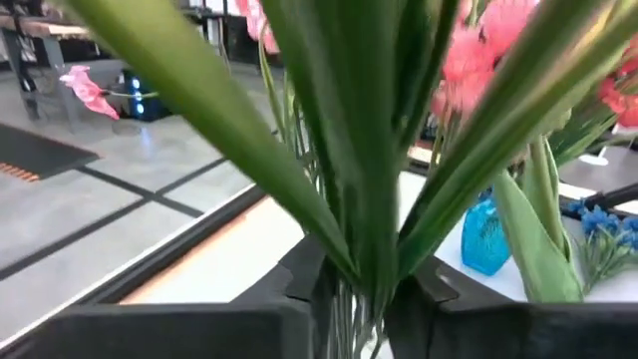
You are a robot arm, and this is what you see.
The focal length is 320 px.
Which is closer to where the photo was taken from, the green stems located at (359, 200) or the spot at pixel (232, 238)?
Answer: The green stems located at (359, 200)
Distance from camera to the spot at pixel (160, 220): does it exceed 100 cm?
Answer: Yes
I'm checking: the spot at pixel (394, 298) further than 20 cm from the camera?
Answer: No
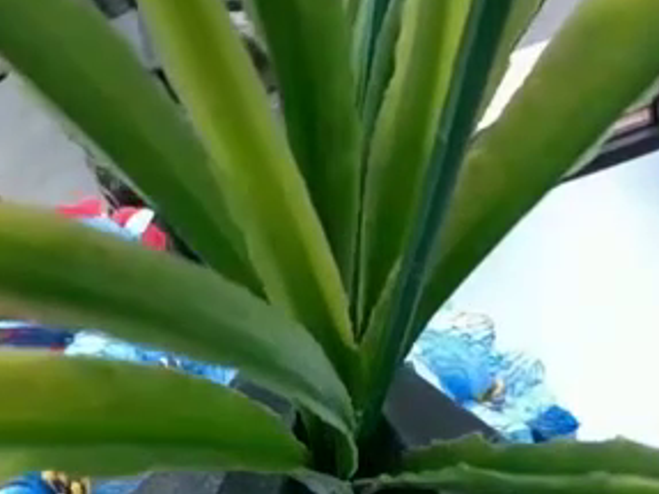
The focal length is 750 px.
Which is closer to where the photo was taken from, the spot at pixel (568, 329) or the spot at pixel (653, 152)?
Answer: The spot at pixel (568, 329)
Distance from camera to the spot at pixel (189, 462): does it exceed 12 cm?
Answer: No
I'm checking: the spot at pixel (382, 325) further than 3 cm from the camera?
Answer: Yes
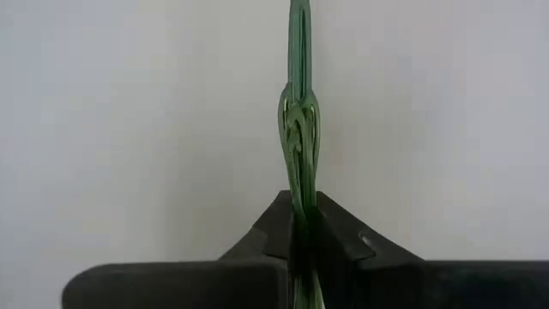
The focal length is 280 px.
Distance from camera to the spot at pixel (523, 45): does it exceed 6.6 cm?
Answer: Yes
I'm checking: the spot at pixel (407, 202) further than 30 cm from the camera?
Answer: No
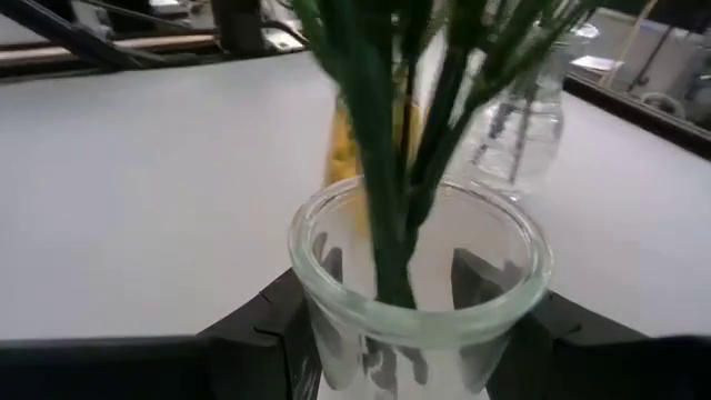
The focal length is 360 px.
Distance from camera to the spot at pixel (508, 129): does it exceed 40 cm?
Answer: No
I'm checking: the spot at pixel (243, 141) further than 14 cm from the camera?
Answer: Yes
